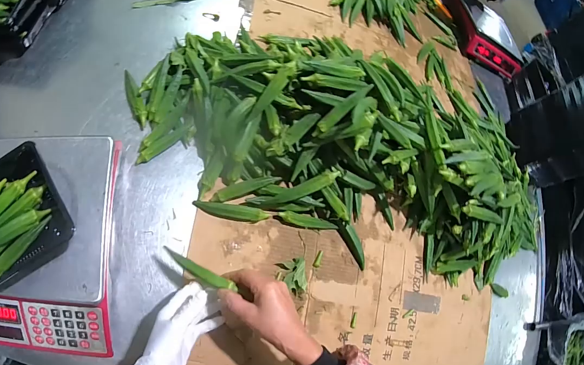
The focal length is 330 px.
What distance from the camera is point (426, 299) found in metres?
0.59

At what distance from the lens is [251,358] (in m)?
0.46

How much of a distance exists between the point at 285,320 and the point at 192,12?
60.8cm

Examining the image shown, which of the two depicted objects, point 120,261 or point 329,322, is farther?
point 329,322

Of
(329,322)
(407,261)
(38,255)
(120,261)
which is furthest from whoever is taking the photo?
(407,261)

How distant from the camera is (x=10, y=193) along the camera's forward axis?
0.29 m

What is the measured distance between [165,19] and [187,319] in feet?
1.87

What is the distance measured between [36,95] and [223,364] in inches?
22.59

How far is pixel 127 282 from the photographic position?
42.9 centimetres

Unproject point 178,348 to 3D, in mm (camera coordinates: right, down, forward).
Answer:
(-128, 195, 340)

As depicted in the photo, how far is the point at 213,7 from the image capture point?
638 mm

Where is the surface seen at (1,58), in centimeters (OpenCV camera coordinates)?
(-57.4, -29.0, 46.0)

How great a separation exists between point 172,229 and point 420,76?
0.68 meters

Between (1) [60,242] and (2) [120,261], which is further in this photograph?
(2) [120,261]

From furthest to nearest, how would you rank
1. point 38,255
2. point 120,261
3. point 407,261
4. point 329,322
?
point 407,261 → point 329,322 → point 120,261 → point 38,255

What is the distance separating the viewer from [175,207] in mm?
490

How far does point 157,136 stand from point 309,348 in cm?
38.8

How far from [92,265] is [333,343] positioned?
38.9cm

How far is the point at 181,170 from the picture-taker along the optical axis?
51.1cm

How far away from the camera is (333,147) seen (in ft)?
1.80

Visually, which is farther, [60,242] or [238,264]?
[238,264]

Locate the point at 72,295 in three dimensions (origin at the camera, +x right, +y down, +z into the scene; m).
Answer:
(-0.255, 0.130, 0.312)

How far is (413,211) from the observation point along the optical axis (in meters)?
0.64
